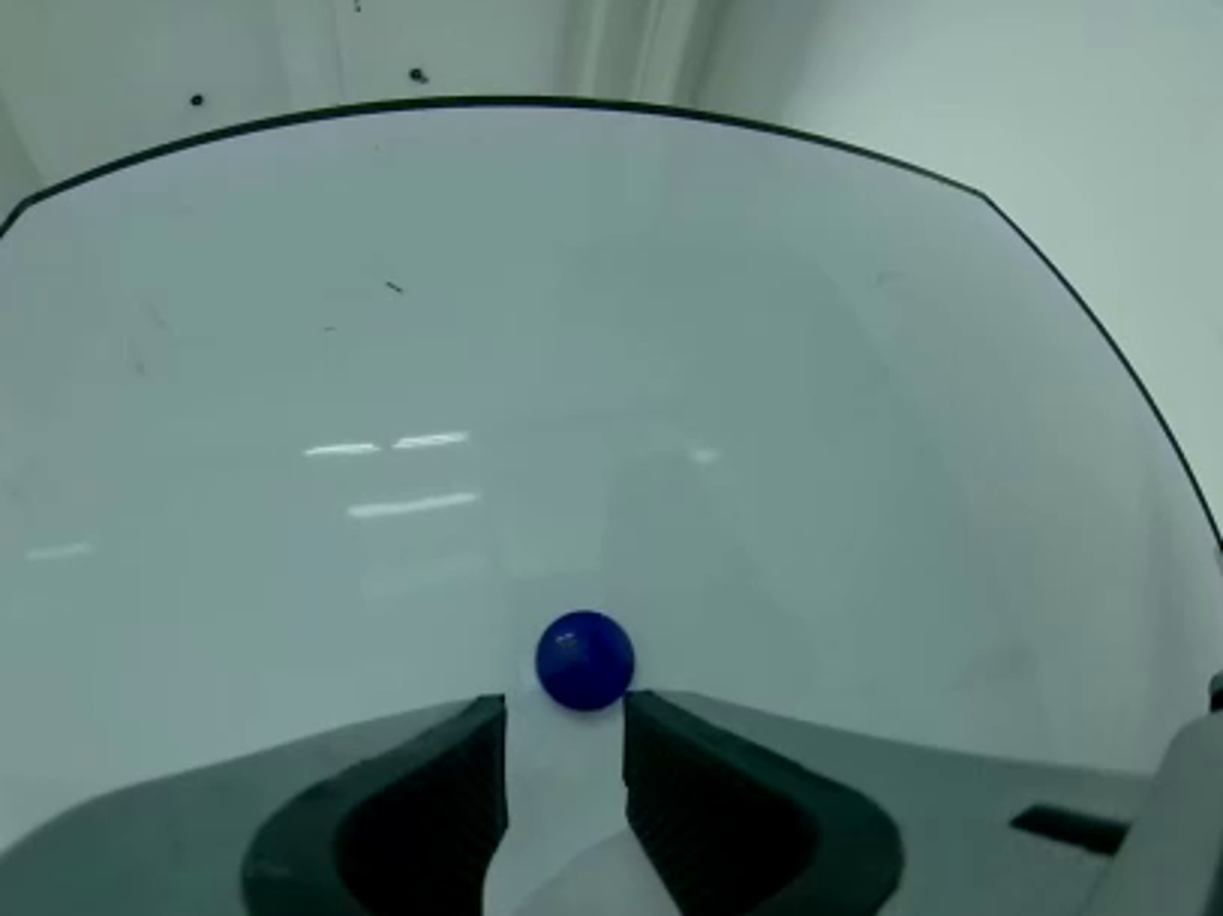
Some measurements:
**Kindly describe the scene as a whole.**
A glossy, pale surface with a curved, dark-edged far border fills most of the view and reflects several bright streaks of light. A round, blue object rests on it near the tips of two dark gripper fingers at the bottom of the image. Pale, whitish surfaces are visible beyond the border, with a few small dark spots at the upper left.

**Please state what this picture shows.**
The picture shows a round, dark blue object on a glossy pale surface, just ahead of the two dark fingers of a gripper.

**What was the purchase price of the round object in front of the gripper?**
The photo cannot show its price.

**How far into the scene is the object near (584, 659), counting from the camera?**
122 mm

**Quick check: width of the object near (584, 659)?**
28 mm

